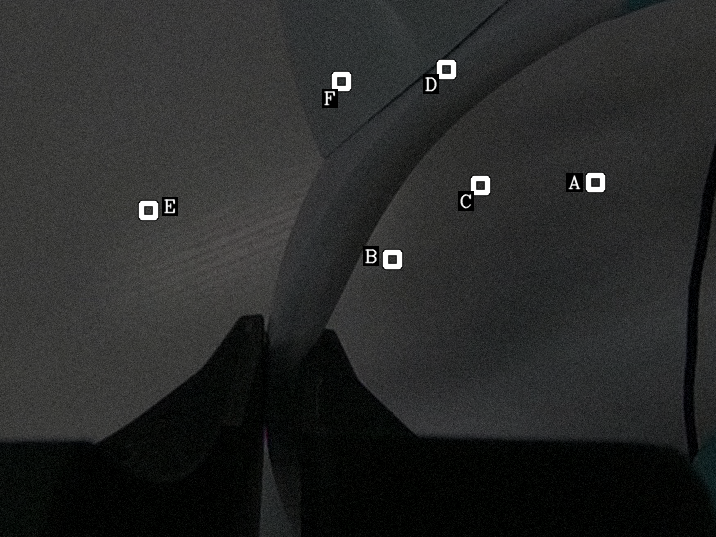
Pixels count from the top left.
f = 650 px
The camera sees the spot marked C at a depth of 0.314 m.
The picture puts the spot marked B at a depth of 0.321 m.
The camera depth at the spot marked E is 0.330 m.
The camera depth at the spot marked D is 0.110 m.
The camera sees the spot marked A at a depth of 0.309 m.
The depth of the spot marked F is 0.121 m.
